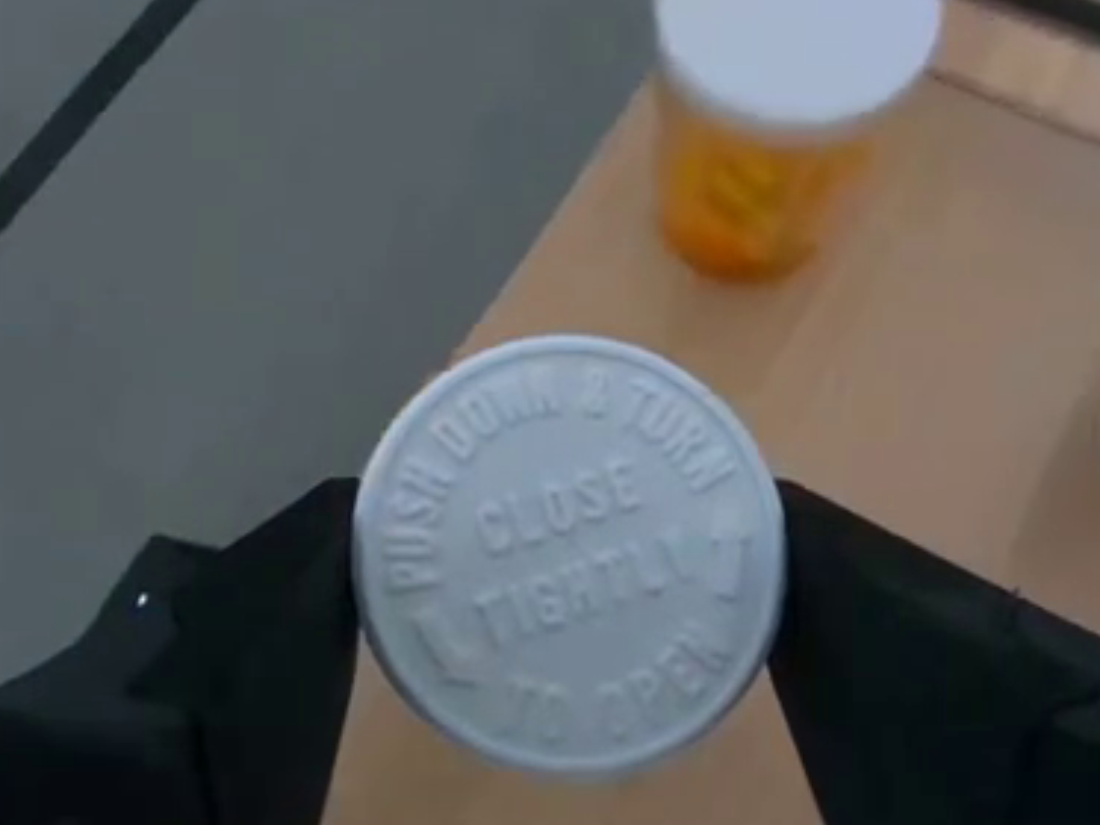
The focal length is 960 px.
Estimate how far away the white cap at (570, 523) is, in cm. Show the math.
Physical span ~ 4.4 cm
Edge pixels: (570, 337), (570, 776)
Span in the image = 776 - 337 = 439 px
Depth = focal length * physical span / span in the image = 960 * 4.4 / 439 = 9.6 cm
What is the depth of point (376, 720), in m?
0.186
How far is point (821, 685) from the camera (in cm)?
8.8
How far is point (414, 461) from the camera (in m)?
0.100
